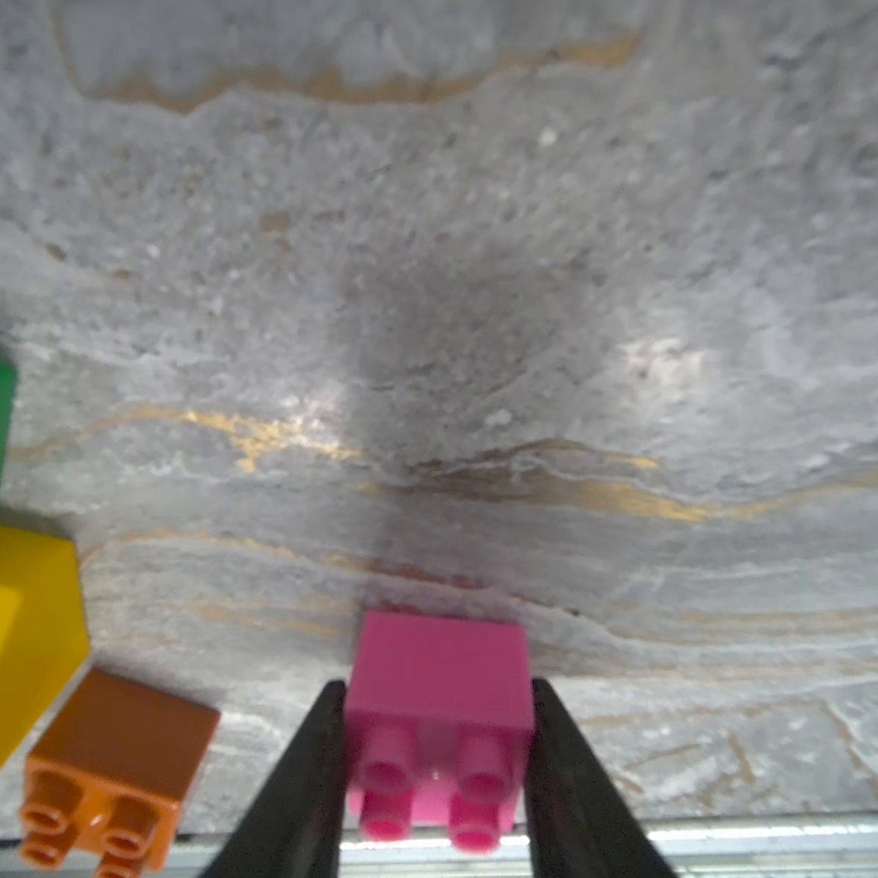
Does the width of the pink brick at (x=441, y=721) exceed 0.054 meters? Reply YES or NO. NO
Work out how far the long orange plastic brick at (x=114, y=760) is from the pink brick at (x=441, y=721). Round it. 0.07 meters
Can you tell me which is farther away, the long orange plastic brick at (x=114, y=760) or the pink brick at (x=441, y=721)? the long orange plastic brick
